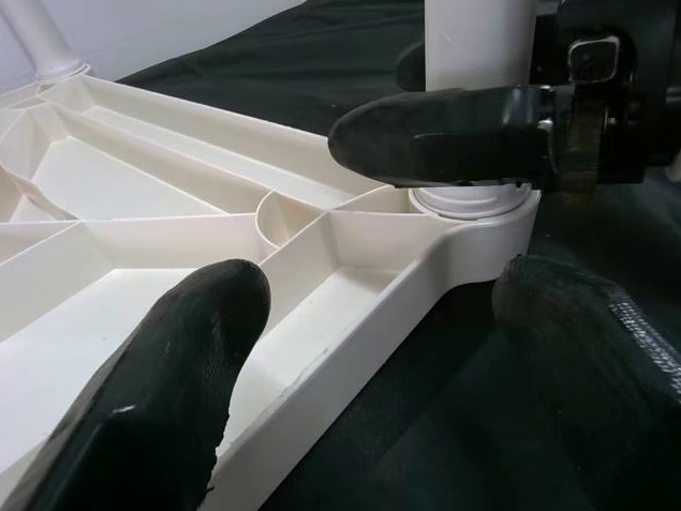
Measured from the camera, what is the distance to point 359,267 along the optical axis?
199 millimetres

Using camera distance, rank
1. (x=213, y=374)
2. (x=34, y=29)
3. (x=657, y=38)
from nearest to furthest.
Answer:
(x=213, y=374) → (x=657, y=38) → (x=34, y=29)

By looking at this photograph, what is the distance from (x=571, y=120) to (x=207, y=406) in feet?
0.370

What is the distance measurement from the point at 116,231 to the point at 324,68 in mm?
267

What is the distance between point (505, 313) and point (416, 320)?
0.075 metres

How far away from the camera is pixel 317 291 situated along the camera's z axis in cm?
19.5

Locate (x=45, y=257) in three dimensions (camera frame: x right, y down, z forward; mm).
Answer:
(-148, 1, 218)

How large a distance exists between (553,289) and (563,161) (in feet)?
0.184

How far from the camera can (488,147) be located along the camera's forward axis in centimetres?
12.2

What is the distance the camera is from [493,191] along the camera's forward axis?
16.4 cm

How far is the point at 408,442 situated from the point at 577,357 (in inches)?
3.16

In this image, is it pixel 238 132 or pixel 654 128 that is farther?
pixel 238 132

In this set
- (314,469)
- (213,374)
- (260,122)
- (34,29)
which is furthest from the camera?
(34,29)

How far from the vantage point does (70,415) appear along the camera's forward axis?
0.191 ft

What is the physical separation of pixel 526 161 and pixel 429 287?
63 mm

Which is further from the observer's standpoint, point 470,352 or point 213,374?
point 470,352

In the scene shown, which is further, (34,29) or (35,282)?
(34,29)

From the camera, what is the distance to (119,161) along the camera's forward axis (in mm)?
333

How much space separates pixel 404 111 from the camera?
5.10 inches

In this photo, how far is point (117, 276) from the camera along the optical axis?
233 millimetres

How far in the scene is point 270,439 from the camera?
12.3 centimetres

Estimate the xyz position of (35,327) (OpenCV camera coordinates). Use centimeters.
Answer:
(-15.1, 3.6, 21.6)

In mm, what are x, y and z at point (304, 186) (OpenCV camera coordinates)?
(-22, -40, 256)
